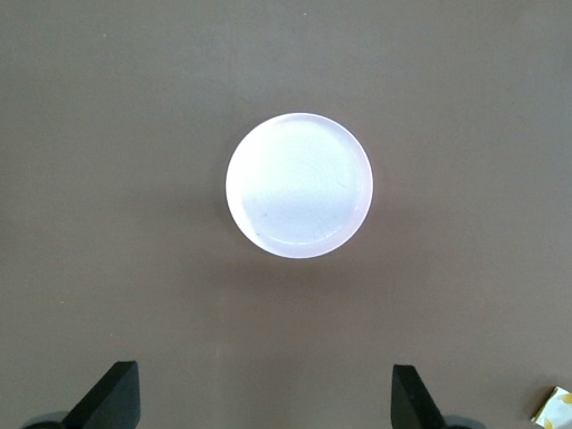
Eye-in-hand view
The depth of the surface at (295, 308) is 60cm.
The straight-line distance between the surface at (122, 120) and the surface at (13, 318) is 31cm.
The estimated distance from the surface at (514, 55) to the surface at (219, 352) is 55cm.
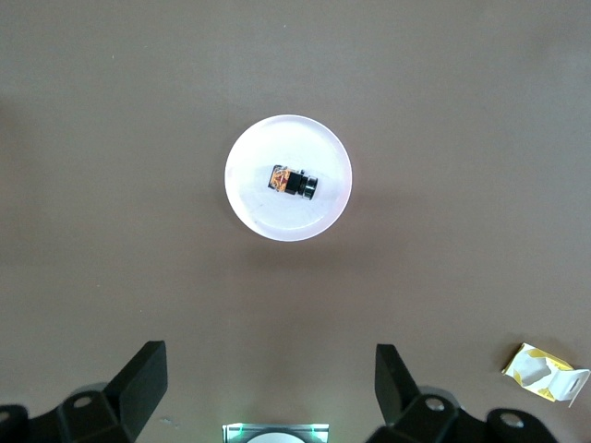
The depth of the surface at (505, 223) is 56cm.
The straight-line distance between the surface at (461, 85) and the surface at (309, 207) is 28cm.
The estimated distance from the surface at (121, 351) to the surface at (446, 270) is 57cm.
